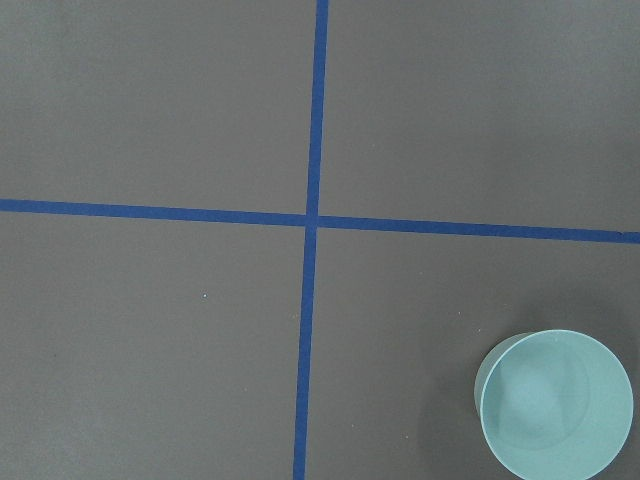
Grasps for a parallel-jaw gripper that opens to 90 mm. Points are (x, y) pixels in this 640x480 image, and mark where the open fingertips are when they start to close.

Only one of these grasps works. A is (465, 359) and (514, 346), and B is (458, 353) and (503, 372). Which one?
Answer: B

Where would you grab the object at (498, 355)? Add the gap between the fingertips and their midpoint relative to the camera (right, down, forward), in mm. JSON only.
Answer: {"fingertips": [[475, 342], [504, 364]], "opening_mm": 30, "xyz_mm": [141, 92, 383]}

